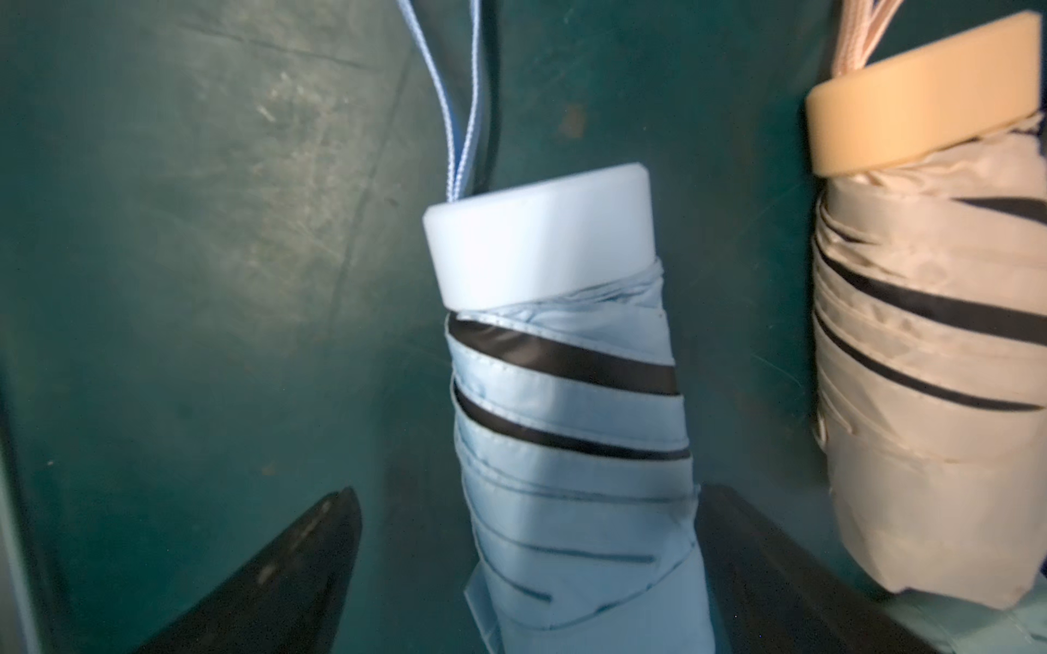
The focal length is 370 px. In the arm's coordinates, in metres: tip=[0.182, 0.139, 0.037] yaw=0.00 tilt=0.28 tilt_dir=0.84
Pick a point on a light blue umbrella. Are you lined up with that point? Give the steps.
Light blue umbrella: at (567, 430)
Spot straight below the gripper: (524, 523)
Gap right in the picture ≈ 0.008 m
Gap up in the picture ≈ 0.028 m
Picture right, in the arm's axes = (cos(yaw), sin(yaw)) = (cos(0.00), sin(0.00)) = (1.000, 0.000)
Picture up, in the arm's axes = (-sin(yaw), cos(yaw)) = (0.000, 1.000)
Move = gap right · picture right + gap up · picture up = 0.008 · (1.000, 0.000) + 0.028 · (0.000, 1.000) = (0.008, 0.028) m
New position = tip + move = (0.182, 0.139) + (0.008, 0.028) = (0.190, 0.167) m
Distance to move = √(0.008² + 0.028²) = 0.029 m
Lined up (within 0.02 m)? 0.029 ≥ 0.02, so no
